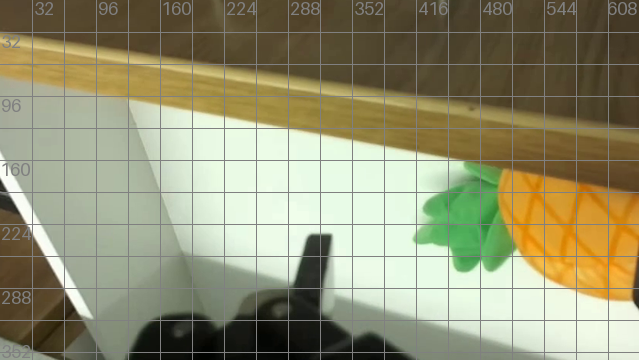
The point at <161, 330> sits 0.109 metres from the camera.
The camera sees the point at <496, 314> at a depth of 0.358 metres.
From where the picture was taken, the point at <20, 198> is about 0.346 metres away.
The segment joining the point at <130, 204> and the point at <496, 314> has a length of 0.266 metres.
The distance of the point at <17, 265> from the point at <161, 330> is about 0.410 metres.
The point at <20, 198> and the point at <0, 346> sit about 0.111 metres from each other.
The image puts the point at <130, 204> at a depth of 0.418 metres.
